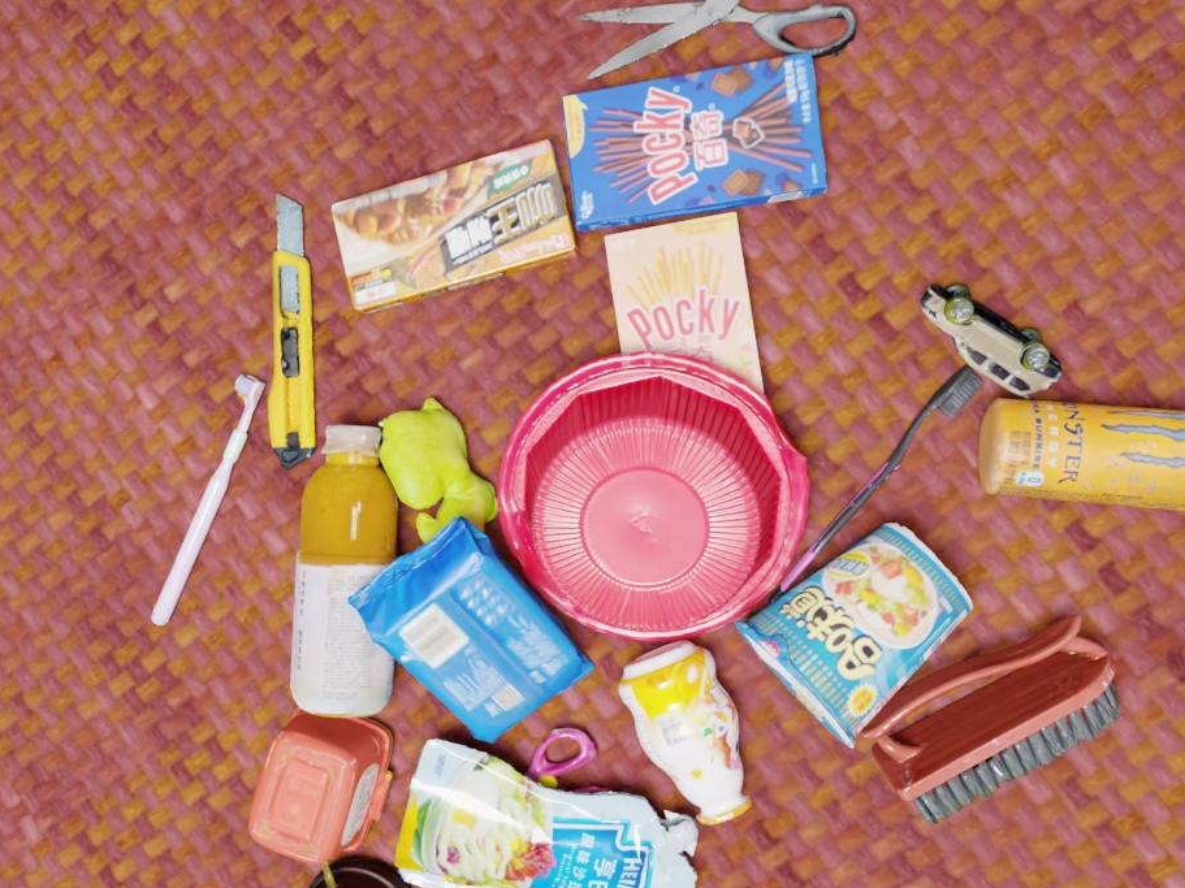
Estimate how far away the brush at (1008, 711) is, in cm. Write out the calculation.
Edge pixels: (885, 776), (1109, 655)
Real size across the line of sight ≈ 15.1 cm
Size in pixels = √((1109 - 885)² + (776 - 655)²) = 255 px
Focal length ≈ 1190 px
Distance = focal length · real size / size in pixels = 1190 · 15.1 / 255 = 70.5 cm
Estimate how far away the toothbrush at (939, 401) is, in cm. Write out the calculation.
Edge pixels: (979, 377), (771, 593)
Real size across the line of sight ≈ 18.7 cm
Size in pixels = √((979 - 771)² + (593 - 377)²) = 300 px
Distance = focal length · real size / size in pixels = 1190 · 18.7 / 300 = 74.2 cm
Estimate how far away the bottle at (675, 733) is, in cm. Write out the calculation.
Edge pixels: (653, 649), (730, 820)
Real size across the line of sight ≈ 11.7 cm
Size in pixels = √((730 - 653)² + (820 - 649)²) = 188 px
Distance = focal length · real size / size in pixels = 1190 · 11.7 / 188 = 74.1 cm
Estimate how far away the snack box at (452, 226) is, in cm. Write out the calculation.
Edge pixels: (340, 258), (564, 193)
Real size across the line of sight ≈ 15.5 cm
Size in pixels = √((564 - 340)² + (258 - 193)²) = 233 px
Distance = focal length · real size / size in pixels = 1190 · 15.5 / 233 = 79.2 cm
